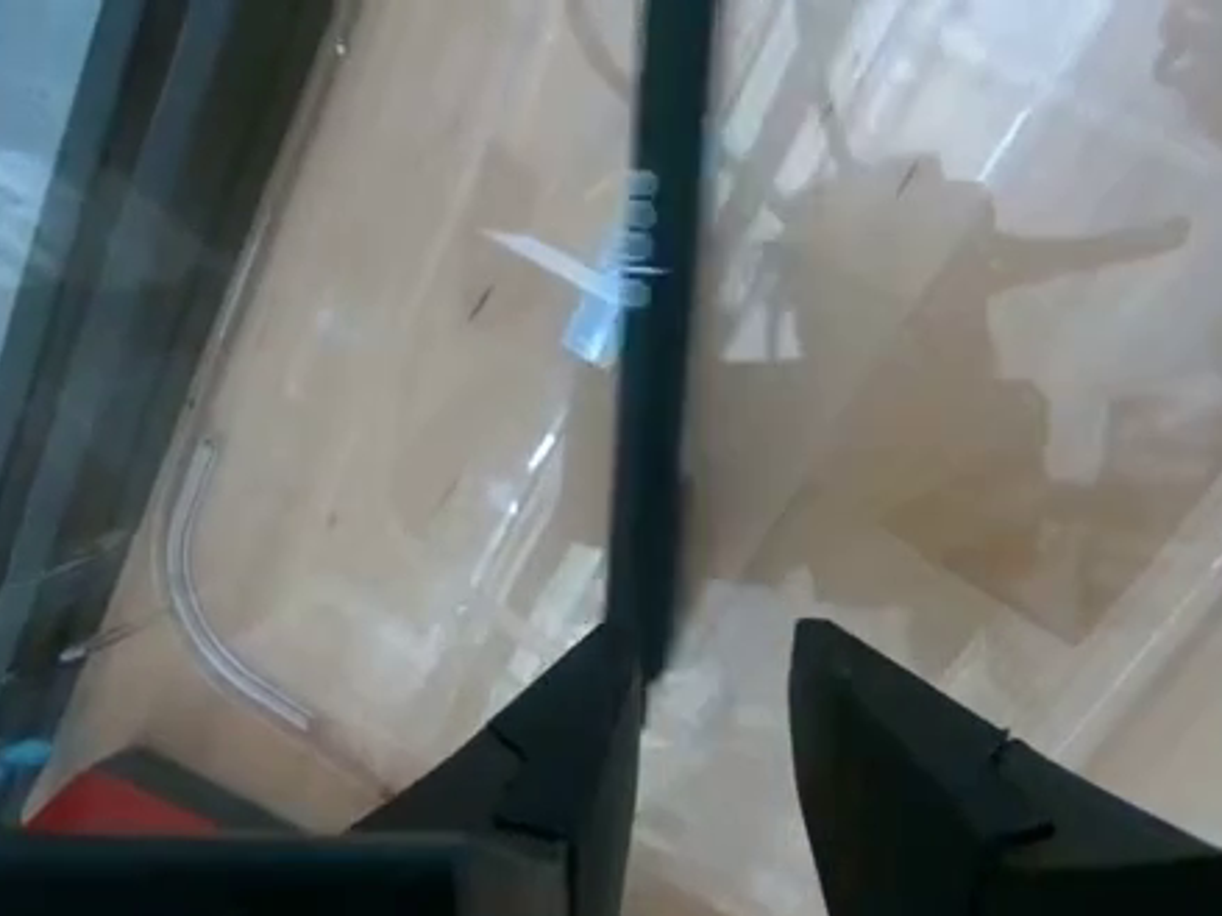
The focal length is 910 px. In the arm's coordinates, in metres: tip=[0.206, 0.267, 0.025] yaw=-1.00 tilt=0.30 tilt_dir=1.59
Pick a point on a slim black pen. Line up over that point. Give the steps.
Slim black pen: at (652, 332)
Going straight down, the gripper lands at: (756, 592)
Gap right in the image ≈ -0.017 m
Gap up in the image ≈ 0.040 m
Image right, in the arm's axes = (cos(yaw), sin(yaw)) = (cos(-1.00), sin(-1.00)) = (0.540, -0.841)
Image up, in the arm's axes = (-sin(yaw), cos(yaw)) = (0.841, 0.540)
Move = gap right × image right + gap up × image up = -0.017 × (0.540, -0.841) + 0.040 × (0.841, 0.540) = (0.024, 0.036) m
New position = tip + move = (0.206, 0.267) + (0.024, 0.036) = (0.230, 0.303) m
Distance to move = √(0.024² + 0.036²) = 0.043 m
Lined up before the move (within 0.02 m)? 0.043 ≥ 0.02, so no
